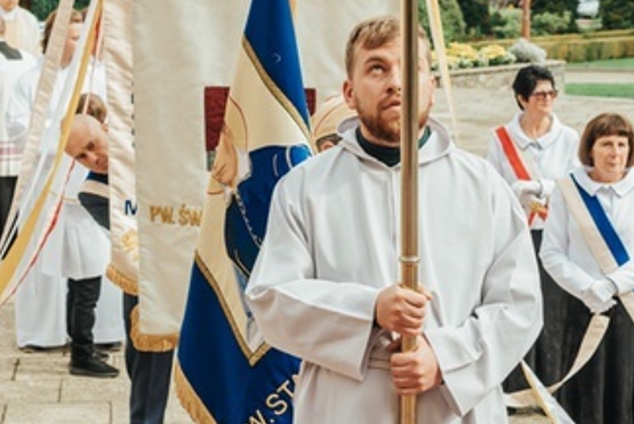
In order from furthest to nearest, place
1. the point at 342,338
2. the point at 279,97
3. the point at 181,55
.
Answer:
the point at 181,55
the point at 279,97
the point at 342,338

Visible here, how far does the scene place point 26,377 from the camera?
9.72 metres

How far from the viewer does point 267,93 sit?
533cm

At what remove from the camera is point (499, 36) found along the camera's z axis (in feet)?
151

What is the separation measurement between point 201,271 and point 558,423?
150cm

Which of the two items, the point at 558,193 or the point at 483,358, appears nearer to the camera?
the point at 483,358

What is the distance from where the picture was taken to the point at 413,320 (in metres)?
4.05

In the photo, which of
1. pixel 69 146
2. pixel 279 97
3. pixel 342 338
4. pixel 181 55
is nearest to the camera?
pixel 342 338

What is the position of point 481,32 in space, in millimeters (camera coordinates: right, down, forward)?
(4416, -4813, 46132)

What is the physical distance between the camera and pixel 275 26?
5.38 meters

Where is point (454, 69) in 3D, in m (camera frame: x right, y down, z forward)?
(2.25, -2.33, 28.20)

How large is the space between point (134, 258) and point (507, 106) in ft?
62.8

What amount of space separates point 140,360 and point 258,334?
172 cm

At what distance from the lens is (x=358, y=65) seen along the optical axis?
4351mm

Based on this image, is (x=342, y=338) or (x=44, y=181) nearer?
(x=342, y=338)

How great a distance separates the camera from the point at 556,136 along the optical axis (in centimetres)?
825

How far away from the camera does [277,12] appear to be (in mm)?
5395

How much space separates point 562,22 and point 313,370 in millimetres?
43325

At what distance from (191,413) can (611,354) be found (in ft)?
8.01

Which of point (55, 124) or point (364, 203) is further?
point (55, 124)

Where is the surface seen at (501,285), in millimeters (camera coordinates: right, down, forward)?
(464, 185, 4345)

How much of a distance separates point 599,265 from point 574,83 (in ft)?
89.8

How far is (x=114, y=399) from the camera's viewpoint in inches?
363
